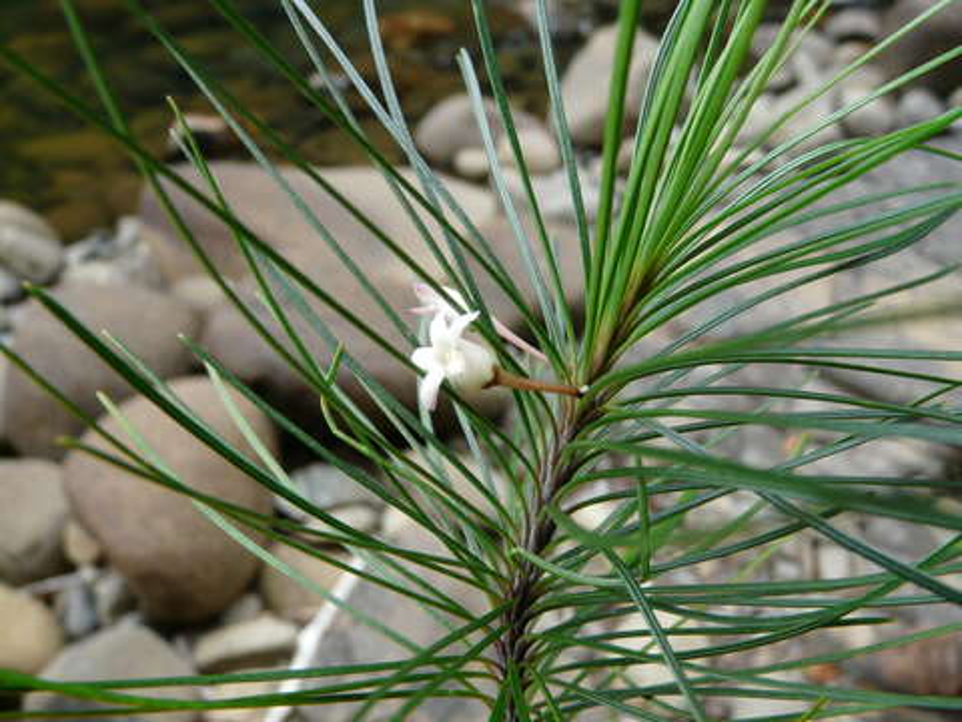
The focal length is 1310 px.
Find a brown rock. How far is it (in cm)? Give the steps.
Pixel: (319, 267)
Endpoints: (143, 211), (508, 319)
Apparent size = √((508 - 143)² + (319 - 211)²) = 381 px
Real size ≈ 34.1 cm
Depth = focal length × real size / apparent size = 1310 × 34.1 / 381 = 117.2 cm
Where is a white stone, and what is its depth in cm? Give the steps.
Pixel: (532, 151)
Endpoints: (498, 145), (560, 155)
Apparent size = √((560 - 498)² + (155 - 145)²) = 63 px
Real size ≈ 7.0 cm
Depth = focal length × real size / apparent size = 1310 × 7.0 / 63 = 145.6 cm
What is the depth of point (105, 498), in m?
0.901
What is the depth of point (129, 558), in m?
0.892
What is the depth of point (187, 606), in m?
0.913
